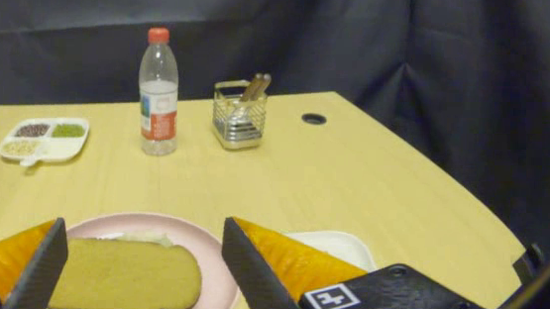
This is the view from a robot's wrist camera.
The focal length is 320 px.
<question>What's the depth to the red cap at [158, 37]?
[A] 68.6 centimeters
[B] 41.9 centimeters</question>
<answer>B</answer>
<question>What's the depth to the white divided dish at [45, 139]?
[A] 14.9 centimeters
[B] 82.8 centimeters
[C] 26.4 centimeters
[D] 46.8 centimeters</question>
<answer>D</answer>
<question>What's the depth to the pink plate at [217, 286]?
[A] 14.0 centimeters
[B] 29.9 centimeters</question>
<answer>B</answer>
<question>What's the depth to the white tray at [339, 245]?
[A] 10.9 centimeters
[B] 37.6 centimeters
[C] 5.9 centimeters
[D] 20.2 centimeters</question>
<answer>B</answer>
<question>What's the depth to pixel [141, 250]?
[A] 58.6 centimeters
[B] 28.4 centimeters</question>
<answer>B</answer>
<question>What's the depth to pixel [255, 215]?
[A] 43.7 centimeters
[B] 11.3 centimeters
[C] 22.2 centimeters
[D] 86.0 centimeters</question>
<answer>A</answer>
